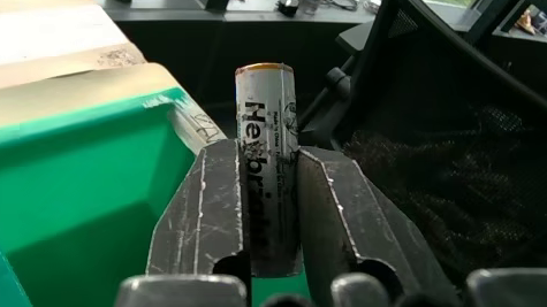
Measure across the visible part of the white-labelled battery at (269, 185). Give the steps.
Real size ~ 4.6 cm
Opposite edges: (263, 63), (275, 278)
Size in pixels = sqrt((275 - 263)**2 + (278 - 63)**2) = 215 px
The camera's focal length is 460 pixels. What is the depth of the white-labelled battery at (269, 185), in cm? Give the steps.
Distance from the camera = focal length * real size / size in pixels = 460 * 4.6 / 215 = 9.8 cm
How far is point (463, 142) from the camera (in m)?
0.76
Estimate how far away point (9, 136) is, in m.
0.19
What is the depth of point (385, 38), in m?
0.84
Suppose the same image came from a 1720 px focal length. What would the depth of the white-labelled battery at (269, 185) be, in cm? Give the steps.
Distance from the camera = focal length * real size / size in pixels = 1720 * 4.6 / 215 = 36.8 cm
